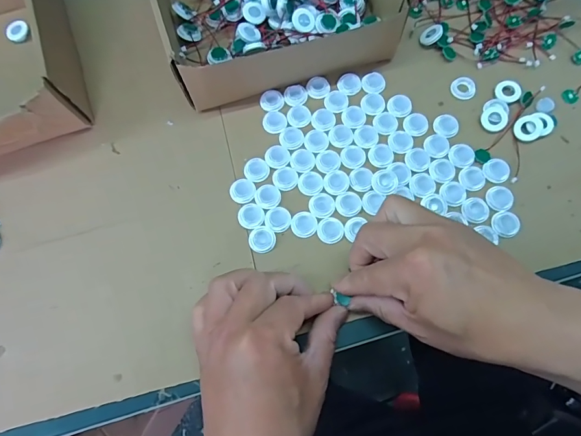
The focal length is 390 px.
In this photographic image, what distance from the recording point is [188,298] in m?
0.326

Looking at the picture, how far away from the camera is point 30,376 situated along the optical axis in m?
0.313

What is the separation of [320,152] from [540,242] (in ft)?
0.674

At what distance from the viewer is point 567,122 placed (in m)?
0.353

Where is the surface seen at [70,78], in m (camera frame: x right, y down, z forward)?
(-0.200, -0.127, 0.360)

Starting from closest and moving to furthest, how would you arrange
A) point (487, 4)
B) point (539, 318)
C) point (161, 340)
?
point (539, 318)
point (161, 340)
point (487, 4)

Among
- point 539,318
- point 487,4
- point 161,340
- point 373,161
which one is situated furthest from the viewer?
point 487,4

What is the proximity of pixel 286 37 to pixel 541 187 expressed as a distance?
10.67 inches

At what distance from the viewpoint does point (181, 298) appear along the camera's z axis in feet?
1.069

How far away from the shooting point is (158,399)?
0.999 feet

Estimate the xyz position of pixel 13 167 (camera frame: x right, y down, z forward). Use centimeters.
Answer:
(-25.5, -4.7, 36.6)

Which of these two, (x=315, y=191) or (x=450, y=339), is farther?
(x=315, y=191)

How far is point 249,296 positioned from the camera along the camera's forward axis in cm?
27.4

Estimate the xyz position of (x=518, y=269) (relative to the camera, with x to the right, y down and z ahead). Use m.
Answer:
(0.146, 0.033, 0.244)

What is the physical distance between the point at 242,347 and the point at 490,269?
0.160 m

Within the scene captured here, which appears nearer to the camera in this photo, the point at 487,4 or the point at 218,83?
the point at 218,83

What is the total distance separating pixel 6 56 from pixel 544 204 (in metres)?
0.535

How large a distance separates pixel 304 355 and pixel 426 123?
23.5 centimetres

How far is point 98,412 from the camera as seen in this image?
0.994 feet

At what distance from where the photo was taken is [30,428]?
30.4cm

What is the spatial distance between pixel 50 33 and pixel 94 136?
9.2 cm

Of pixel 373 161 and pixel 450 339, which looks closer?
pixel 450 339

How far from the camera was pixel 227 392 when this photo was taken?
24.7cm
